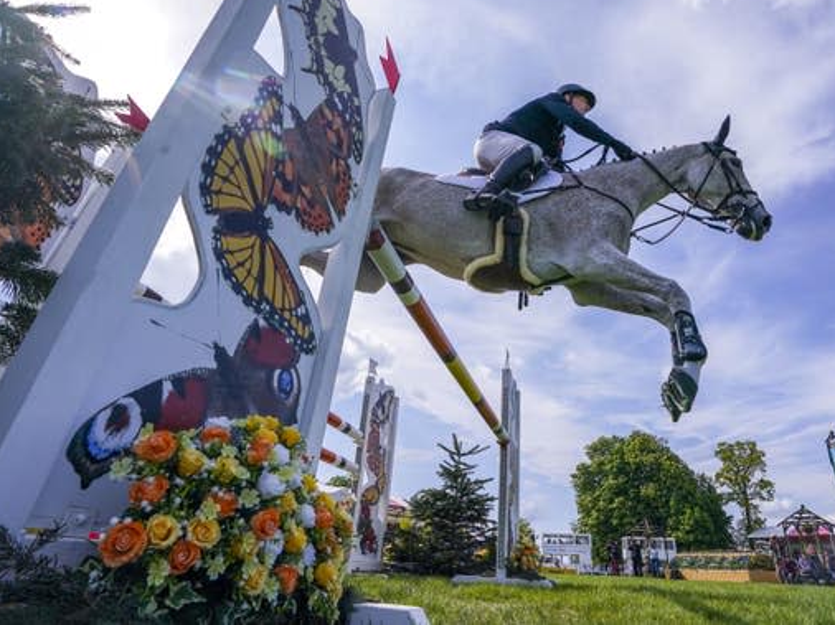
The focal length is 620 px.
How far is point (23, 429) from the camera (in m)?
1.444
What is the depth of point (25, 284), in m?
2.184
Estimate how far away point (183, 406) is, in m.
1.736
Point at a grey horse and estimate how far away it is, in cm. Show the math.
Pixel: (576, 239)
Endpoints: (309, 256), (758, 239)
Size in the image = sqrt((758 - 309)^2 + (256 - 239)^2) = 449 px
Actual size ≈ 235.8 cm
Depth = focal length * actual size / size in the image = 620 * 235.8 / 449 = 325.6 cm
